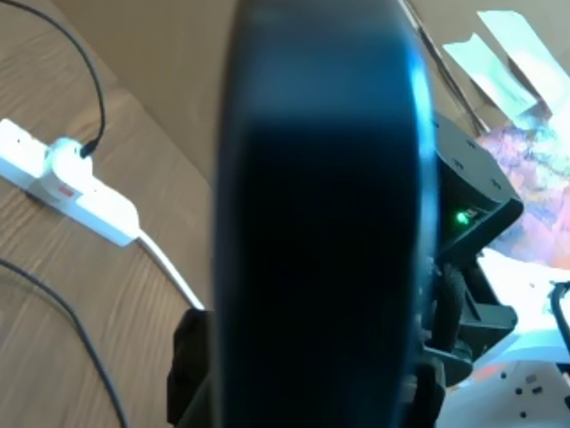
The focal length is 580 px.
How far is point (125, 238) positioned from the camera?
27.23 inches

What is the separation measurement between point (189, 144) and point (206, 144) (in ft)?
0.10

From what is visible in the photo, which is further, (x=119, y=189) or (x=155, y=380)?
(x=119, y=189)

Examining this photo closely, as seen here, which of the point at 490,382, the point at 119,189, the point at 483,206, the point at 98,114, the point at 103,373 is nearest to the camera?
the point at 483,206

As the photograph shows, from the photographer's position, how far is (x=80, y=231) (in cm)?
64.9

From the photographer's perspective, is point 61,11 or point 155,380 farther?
point 61,11

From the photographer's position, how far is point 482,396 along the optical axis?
502 millimetres

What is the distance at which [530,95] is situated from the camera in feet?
3.11

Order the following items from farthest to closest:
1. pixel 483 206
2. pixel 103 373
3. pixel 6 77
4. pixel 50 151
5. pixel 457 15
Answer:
pixel 457 15, pixel 6 77, pixel 50 151, pixel 103 373, pixel 483 206

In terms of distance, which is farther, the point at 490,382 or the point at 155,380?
the point at 155,380

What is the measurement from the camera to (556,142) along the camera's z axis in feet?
3.27

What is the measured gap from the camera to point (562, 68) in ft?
3.04

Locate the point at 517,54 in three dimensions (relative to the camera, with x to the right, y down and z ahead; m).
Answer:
(0.368, -0.254, 0.915)

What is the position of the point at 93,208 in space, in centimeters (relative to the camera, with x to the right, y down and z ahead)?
(-21.9, -0.6, 64.8)

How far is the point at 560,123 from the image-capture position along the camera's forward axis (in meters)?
0.98

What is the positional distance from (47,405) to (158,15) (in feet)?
2.04

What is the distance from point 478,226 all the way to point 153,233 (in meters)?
0.58

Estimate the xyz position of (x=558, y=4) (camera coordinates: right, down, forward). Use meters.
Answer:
(0.416, -0.320, 0.877)

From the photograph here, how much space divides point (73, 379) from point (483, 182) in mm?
427

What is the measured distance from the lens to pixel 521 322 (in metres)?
0.35

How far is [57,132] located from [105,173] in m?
0.08

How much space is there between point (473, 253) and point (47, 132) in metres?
0.56

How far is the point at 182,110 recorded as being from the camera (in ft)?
3.16
